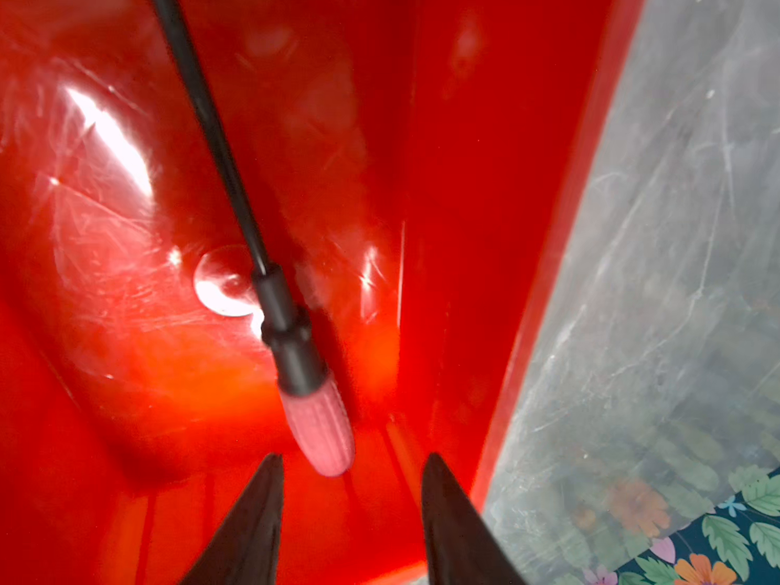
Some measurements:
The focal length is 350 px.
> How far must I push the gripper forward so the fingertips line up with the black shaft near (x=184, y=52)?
It's 2 cm.
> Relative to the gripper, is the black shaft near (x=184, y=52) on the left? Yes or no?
Yes.
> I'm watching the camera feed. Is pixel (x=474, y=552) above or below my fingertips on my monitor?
In the image, pixel (x=474, y=552) is below the fingertips.
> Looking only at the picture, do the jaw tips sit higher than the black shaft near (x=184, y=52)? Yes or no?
No.
